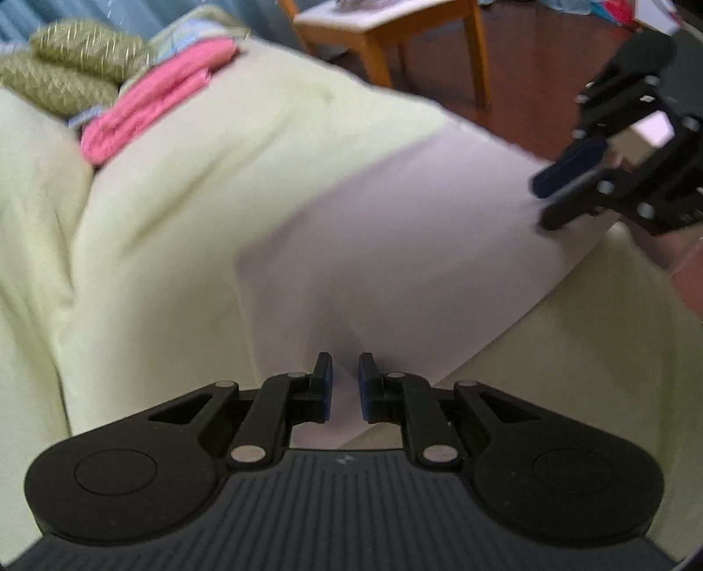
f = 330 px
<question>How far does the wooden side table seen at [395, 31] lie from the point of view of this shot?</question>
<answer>527 millimeters</answer>
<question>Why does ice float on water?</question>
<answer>Ice floats because it is less dense than liquid water.</answer>
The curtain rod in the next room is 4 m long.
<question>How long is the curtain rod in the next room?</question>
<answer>4 m long</answer>
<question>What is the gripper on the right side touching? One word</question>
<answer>Cloth</answer>
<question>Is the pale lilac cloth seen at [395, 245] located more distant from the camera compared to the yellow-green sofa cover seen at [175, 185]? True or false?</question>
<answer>false</answer>
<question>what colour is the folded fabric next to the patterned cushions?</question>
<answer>The folded fabric is bright pink.</answer>
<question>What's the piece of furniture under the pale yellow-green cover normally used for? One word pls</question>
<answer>Sitting</answer>
